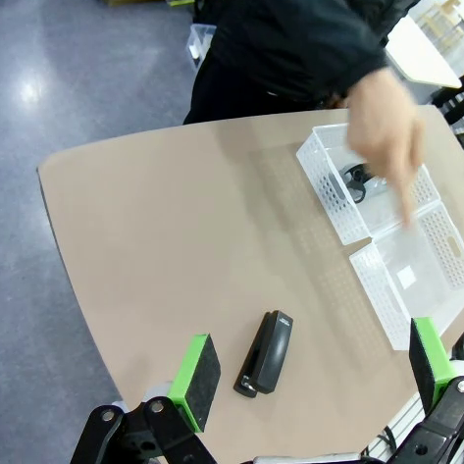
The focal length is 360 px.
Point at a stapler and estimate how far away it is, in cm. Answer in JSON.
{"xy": [268, 351], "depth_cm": 42.6}
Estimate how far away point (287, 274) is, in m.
0.55
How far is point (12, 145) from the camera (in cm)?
115.9
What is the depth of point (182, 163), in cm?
51.7
